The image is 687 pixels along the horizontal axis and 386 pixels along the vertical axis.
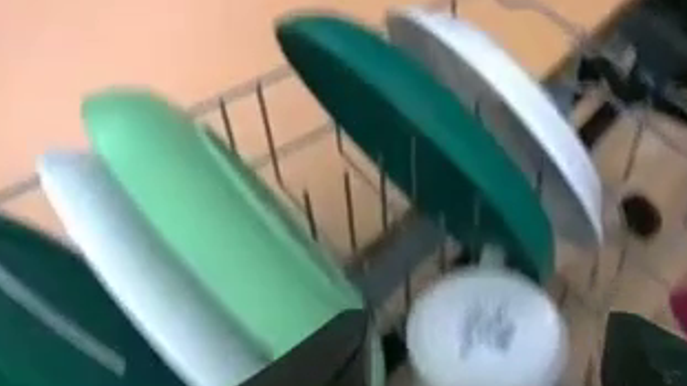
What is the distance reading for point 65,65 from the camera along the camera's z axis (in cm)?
80.7

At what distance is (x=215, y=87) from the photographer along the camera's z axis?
763 millimetres

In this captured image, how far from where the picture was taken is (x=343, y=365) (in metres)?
0.09

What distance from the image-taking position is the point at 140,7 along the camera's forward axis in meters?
0.87

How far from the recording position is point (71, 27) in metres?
0.85

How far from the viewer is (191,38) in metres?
0.82

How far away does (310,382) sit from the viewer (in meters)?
0.08

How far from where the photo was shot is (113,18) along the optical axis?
2.822 feet
